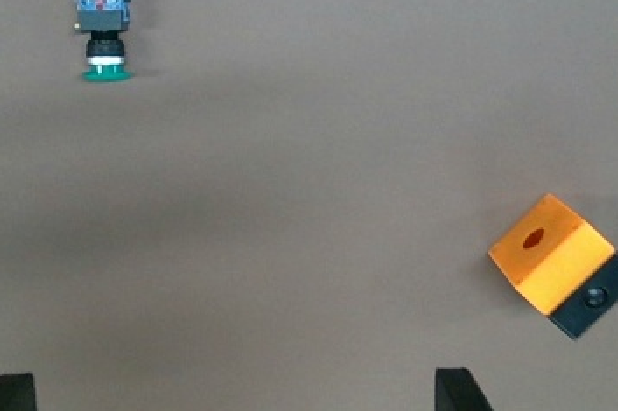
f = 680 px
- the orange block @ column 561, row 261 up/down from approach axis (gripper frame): 6.9 cm down
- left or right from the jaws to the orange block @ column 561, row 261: right
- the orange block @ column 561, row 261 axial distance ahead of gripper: 31.7 cm
